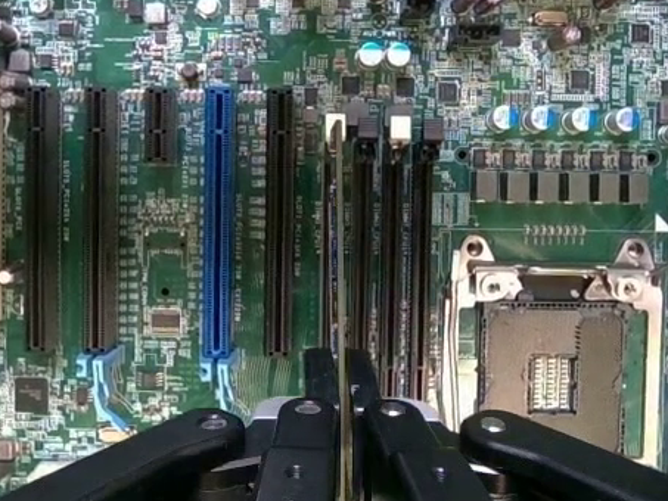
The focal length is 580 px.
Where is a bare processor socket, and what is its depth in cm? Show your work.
Pixel: (552, 360)
Edge pixels: (457, 348), (660, 352)
Size in the image = sqrt((660 - 457)^2 + (352 - 348)^2) = 203 px
True size: about 7.2 cm
Depth = focal length * true size / size in the image = 580 * 7.2 / 203 = 20.6 cm
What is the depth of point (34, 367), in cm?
20.4
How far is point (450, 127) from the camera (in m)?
0.201
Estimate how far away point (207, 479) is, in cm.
9.8
